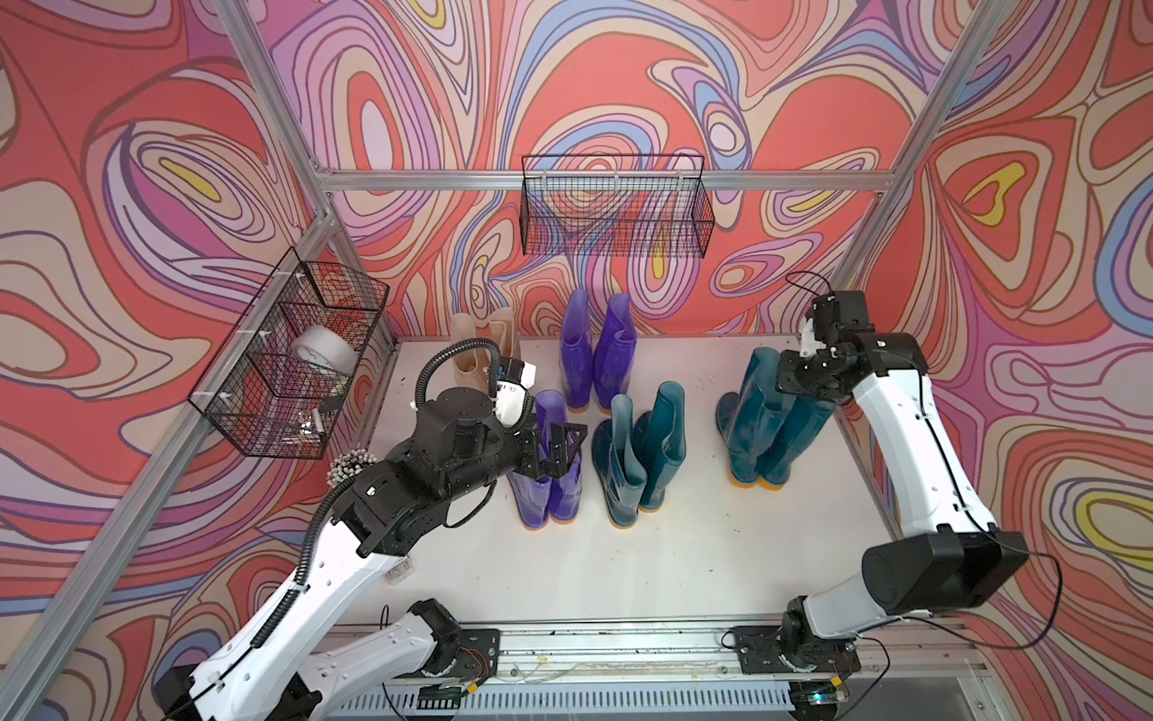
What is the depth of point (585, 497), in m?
0.935
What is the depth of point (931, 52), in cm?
76.7
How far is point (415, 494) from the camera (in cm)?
42.5
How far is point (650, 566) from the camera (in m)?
0.851
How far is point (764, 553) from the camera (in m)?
0.868
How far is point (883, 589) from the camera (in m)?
0.473
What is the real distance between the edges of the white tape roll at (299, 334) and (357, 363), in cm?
12.2
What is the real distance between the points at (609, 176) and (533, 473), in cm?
64.2
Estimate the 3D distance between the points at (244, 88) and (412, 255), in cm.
41.0
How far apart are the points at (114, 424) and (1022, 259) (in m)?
1.258
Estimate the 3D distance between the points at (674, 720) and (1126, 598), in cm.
61.2
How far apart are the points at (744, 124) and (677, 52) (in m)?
0.192
